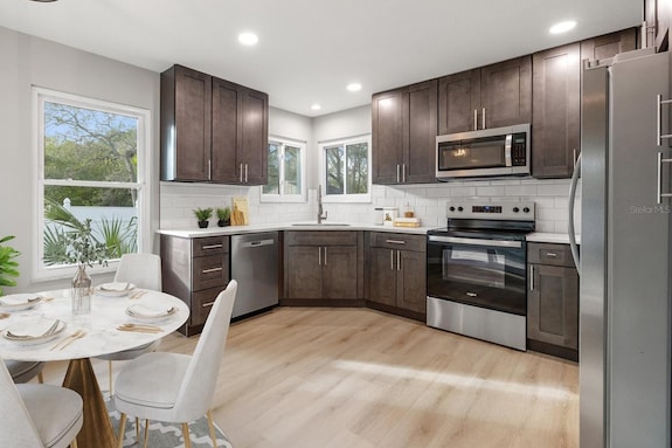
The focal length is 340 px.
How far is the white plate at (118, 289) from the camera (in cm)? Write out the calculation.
Edges: (97, 288), (135, 288)
Actual size ≈ 22.0 cm
Size in the image = 135 - 97 = 38 px
Distance from the camera = focal length * actual size / size in the image = 340 * 22.0 / 38 = 196.8 cm
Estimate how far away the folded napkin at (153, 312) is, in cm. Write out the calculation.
Edges: (126, 310), (174, 313)
Actual size ≈ 22.1 cm
Size in the image = sqrt((174 - 126)^2 + (313 - 310)^2) = 48 px
Distance from the camera = focal length * actual size / size in the image = 340 * 22.1 / 48 = 156.5 cm
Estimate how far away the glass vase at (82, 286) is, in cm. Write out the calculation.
Edges: (81, 263), (81, 314)
Actual size ≈ 24.8 cm
Size in the image = 314 - 263 = 51 px
Distance from the camera = focal length * actual size / size in the image = 340 * 24.8 / 51 = 165.3 cm
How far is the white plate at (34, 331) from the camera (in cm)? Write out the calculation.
Edges: (2, 335), (65, 326)
Actual size ≈ 24.9 cm
Size in the image = sqrt((65 - 2)^2 + (335 - 326)^2) = 64 px
Distance from the camera = focal length * actual size / size in the image = 340 * 24.9 / 64 = 132.3 cm
